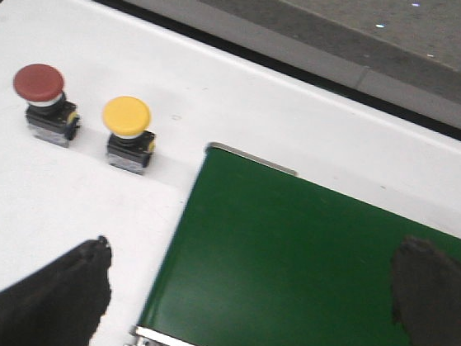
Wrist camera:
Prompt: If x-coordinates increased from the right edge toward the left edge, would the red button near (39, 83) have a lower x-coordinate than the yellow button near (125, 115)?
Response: no

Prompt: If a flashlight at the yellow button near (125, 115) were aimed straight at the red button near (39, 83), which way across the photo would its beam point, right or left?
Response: left

